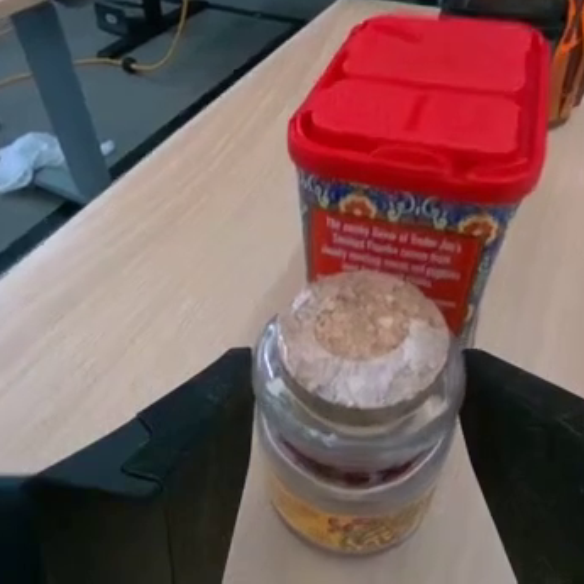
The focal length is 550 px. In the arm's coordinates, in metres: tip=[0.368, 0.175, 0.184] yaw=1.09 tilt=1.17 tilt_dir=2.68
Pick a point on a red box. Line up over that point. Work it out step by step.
Red box: at (422, 163)
Where the gripper would land: (344, 381)
Gap right in the picture ≈ 0.013 m
Gap up in the picture ≈ 0.014 m
Picture right, in the arm's axes = (cos(yaw), sin(yaw)) = (cos(1.09), sin(1.09)) = (0.462, 0.887)
Picture up, in the arm's axes = (-sin(yaw), cos(yaw)) = (-0.887, 0.462)
Move = gap right × picture right + gap up × picture up = 0.013 × (0.462, 0.887) + 0.014 × (-0.887, 0.462) = (-0.006, 0.018) m
Target = tip + move = (0.368, 0.175) + (-0.006, 0.018) = (0.362, 0.193) m
Length of the move = √((-0.006)² + 0.018²) = 0.019 m
Lined up already (within 0.02 m)? 0.019 < 0.02, so yes
